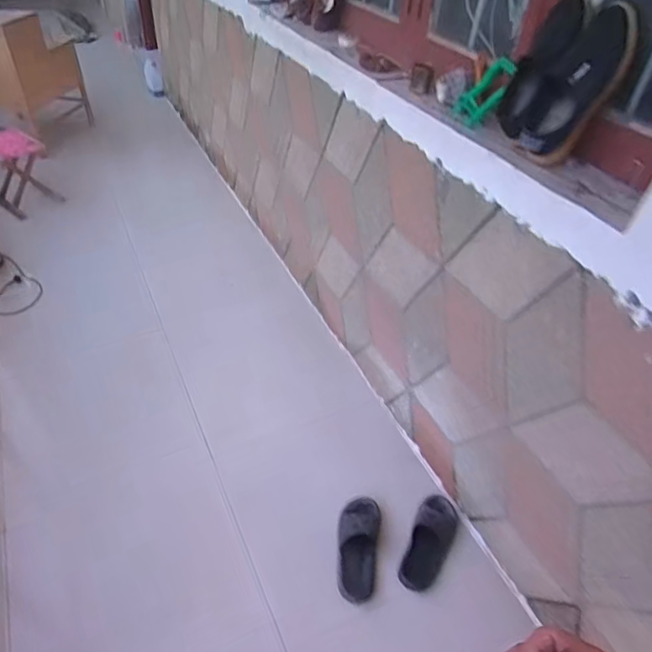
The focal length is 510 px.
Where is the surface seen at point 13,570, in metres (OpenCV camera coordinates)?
(-1.084, 0.849, 1.702)

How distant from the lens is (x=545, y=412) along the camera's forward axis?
3.505ft

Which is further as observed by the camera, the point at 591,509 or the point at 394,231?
the point at 394,231

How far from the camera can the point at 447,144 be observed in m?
1.153

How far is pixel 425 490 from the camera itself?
4.766 feet

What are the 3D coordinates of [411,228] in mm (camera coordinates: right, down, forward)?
(223, -256, 1359)

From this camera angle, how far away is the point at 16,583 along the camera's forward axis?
1.686 m

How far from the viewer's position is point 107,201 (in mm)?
2569

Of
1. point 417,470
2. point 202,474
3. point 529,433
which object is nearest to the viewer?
point 529,433

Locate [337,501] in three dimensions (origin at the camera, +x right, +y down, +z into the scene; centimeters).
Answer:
(3.2, 50.7, 145.9)

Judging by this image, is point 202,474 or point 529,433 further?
point 202,474

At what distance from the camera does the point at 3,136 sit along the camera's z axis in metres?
2.263

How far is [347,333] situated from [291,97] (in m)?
0.836

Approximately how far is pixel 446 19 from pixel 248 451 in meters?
1.308

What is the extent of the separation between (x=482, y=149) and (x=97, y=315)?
1.607 metres

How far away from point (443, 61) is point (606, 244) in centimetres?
74.9

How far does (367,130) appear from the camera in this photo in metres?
1.431

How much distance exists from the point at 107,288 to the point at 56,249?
41.7cm

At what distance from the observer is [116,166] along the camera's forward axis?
2.662 meters

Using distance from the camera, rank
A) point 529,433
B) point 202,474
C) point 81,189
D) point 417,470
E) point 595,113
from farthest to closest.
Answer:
point 81,189 → point 202,474 → point 417,470 → point 529,433 → point 595,113

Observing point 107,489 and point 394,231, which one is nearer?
point 394,231

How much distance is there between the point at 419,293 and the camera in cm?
140.7

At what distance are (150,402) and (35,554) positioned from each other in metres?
0.650
